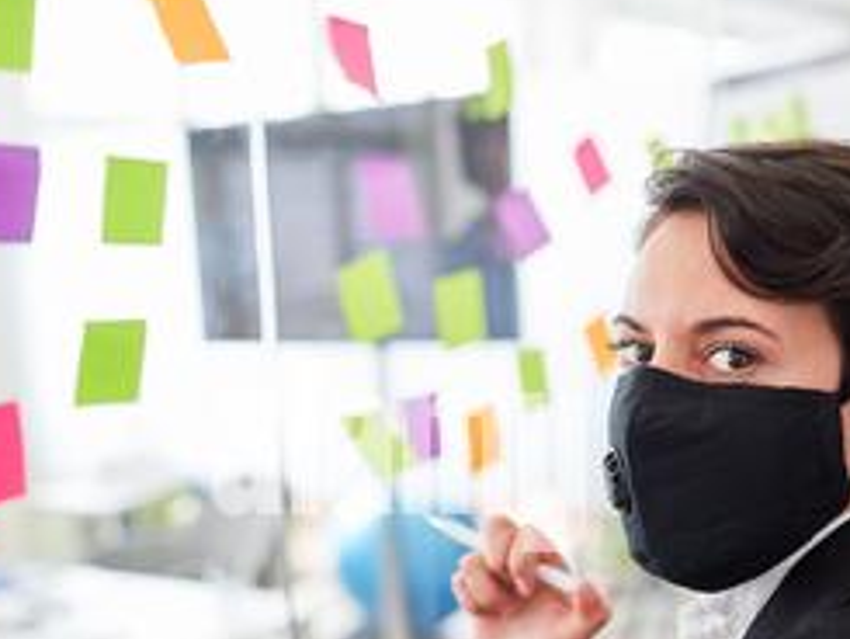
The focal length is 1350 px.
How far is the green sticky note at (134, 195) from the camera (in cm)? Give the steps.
Edges: (134, 158), (134, 245)
Real size: about 7.2 cm
Apparent size = 245 - 158 = 87 px
Distance from the camera = focal length * real size / apparent size = 1350 * 7.2 / 87 = 111.7 cm
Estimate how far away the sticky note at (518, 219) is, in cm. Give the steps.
Edges: (503, 189), (536, 252)
Real size: about 8.6 cm
Apparent size = sqrt((536 - 503)^2 + (252 - 189)^2) = 71 px
Distance from the camera = focal length * real size / apparent size = 1350 * 8.6 / 71 = 163.5 cm
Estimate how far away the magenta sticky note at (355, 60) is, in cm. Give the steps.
Edges: (328, 15), (377, 95)
Real size: about 9.6 cm
Apparent size = sqrt((377 - 328)^2 + (95 - 15)^2) = 94 px
Distance from the camera = focal length * real size / apparent size = 1350 * 9.6 / 94 = 137.9 cm
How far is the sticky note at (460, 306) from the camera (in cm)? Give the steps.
Edges: (460, 269), (460, 345)
Real size: about 8.8 cm
Apparent size = 345 - 269 = 76 px
Distance from the camera = focal length * real size / apparent size = 1350 * 8.8 / 76 = 156.3 cm
